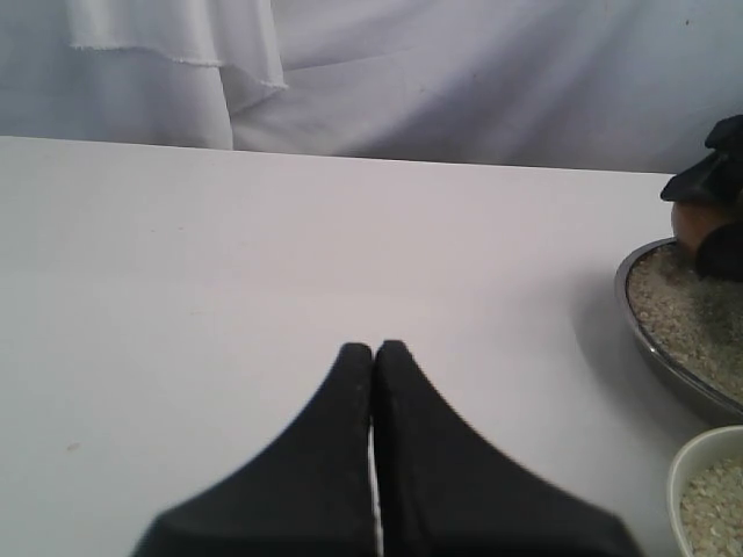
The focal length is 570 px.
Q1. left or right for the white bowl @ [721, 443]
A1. right

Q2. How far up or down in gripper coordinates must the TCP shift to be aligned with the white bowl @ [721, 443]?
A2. 10.5 cm down

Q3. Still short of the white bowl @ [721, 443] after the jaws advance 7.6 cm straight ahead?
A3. yes

